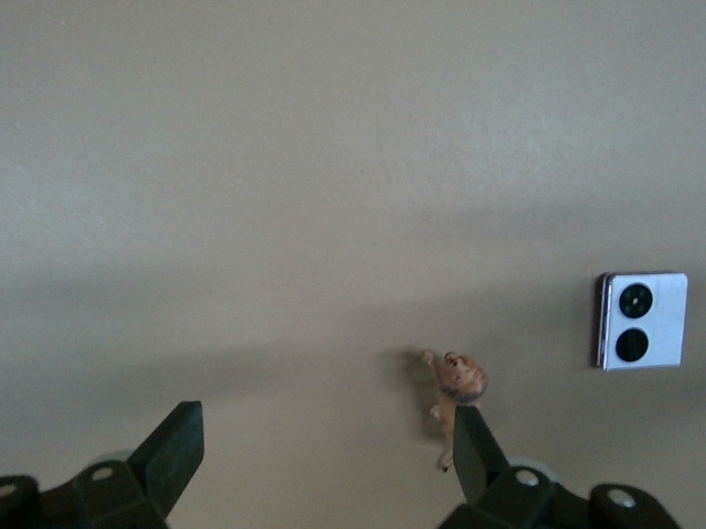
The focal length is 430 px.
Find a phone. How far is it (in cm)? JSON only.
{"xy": [642, 322], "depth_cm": 36.4}
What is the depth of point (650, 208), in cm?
37.1
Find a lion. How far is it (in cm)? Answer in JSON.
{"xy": [457, 388], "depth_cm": 30.0}
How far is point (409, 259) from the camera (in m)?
0.35
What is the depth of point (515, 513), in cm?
9.1
